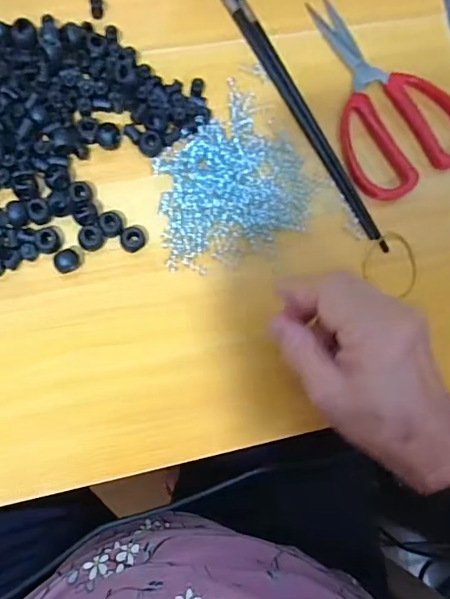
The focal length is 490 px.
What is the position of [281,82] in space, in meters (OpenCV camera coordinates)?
(0.041, -0.161, 0.402)

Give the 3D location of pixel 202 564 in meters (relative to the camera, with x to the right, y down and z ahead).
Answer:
(-0.014, 0.178, 0.306)

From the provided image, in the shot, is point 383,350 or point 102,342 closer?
point 383,350

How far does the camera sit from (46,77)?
1.153 feet

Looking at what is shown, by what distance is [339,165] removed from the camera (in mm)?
396

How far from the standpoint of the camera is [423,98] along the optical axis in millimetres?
417

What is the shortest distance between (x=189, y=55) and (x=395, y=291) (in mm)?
235

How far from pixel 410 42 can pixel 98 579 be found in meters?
0.479

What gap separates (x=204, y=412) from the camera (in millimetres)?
335

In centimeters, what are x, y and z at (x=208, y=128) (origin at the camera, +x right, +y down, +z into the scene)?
(-1.3, -11.9, 36.9)

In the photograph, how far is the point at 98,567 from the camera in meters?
0.320

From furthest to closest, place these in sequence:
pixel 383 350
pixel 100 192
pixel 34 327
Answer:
1. pixel 100 192
2. pixel 34 327
3. pixel 383 350

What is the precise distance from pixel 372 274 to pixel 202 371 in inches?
5.94

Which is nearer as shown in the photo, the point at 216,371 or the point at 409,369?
the point at 409,369

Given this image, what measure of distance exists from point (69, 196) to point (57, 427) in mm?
157

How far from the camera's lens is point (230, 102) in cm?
39.0

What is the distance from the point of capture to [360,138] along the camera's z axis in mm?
411

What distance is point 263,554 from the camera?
1.101 ft

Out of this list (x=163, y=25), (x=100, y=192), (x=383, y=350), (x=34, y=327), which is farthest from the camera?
(x=163, y=25)

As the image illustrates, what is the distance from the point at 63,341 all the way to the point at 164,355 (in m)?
0.069

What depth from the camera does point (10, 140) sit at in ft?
1.096

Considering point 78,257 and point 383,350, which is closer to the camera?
point 383,350

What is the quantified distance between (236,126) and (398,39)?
163mm
